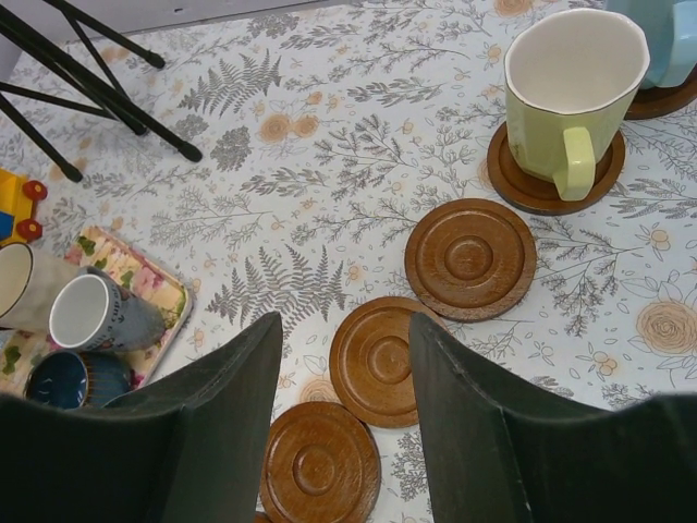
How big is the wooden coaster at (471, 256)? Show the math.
True size ≈ 10.7 cm
Edge pixels: (405, 259), (535, 259)
Size in pixels = 535 − 405 = 130 px
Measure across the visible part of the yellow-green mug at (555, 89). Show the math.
True size ≈ 8.3 cm
Edge pixels: (504, 65), (621, 121)
Size in pixels = √((621 − 504)² + (121 − 65)²) = 130 px
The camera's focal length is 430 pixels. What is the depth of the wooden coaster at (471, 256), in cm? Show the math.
Depth = focal length × true size / size in pixels = 430 × 10.7 / 130 = 35.4 cm
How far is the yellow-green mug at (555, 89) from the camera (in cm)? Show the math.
Depth = focal length × true size / size in pixels = 430 × 8.3 / 130 = 27.5 cm
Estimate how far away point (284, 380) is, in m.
0.398
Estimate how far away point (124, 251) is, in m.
0.515
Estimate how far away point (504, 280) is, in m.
0.350
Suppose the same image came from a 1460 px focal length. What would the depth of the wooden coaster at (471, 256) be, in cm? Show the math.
Depth = focal length × true size / size in pixels = 1460 × 10.7 / 130 = 120.2 cm
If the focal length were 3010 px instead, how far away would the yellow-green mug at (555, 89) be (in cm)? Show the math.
Depth = focal length × true size / size in pixels = 3010 × 8.3 / 130 = 192.2 cm
